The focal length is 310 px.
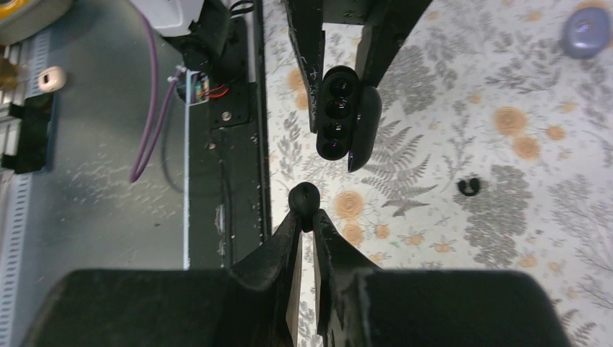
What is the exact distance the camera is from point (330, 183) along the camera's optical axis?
450 millimetres

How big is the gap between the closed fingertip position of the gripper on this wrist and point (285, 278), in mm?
70

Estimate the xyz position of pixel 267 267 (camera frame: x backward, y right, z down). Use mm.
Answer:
(-80, -11, 23)

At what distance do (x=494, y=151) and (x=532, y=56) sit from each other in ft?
0.47

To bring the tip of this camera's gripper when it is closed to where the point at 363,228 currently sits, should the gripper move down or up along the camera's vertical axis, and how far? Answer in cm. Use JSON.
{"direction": "down", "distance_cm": 5.2}

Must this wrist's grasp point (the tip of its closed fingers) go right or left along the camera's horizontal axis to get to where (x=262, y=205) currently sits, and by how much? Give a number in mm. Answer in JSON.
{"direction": "left", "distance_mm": 69}

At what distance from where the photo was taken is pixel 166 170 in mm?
519

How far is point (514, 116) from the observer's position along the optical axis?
0.41 metres

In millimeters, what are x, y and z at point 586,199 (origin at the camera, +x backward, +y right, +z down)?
(-370, 331, 26)

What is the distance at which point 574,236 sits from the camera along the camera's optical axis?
36.5 centimetres

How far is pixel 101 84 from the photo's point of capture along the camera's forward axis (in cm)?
59.8

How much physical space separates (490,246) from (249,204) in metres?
0.33

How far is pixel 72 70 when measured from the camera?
2.052 ft

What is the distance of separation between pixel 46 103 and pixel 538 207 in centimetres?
86.4

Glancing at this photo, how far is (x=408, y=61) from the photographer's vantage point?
0.46 meters

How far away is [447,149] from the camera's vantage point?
16.54 inches

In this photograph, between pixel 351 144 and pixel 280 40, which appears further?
pixel 280 40

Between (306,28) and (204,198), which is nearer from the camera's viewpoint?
(306,28)

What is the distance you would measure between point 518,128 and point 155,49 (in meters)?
0.61

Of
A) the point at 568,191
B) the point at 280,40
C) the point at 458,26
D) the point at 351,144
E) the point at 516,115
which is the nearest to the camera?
the point at 351,144

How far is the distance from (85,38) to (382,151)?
2.120 feet

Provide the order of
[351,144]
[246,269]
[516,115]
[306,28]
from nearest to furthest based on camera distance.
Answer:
[246,269], [306,28], [351,144], [516,115]

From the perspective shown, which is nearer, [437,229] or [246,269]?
[246,269]

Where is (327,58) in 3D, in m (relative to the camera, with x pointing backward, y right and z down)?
(-0.492, 0.029, -0.187)

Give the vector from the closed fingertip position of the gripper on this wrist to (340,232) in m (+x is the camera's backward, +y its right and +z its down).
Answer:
(-0.283, 0.044, 0.058)

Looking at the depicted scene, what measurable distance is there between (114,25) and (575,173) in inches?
32.16

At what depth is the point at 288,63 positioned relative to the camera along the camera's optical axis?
508mm
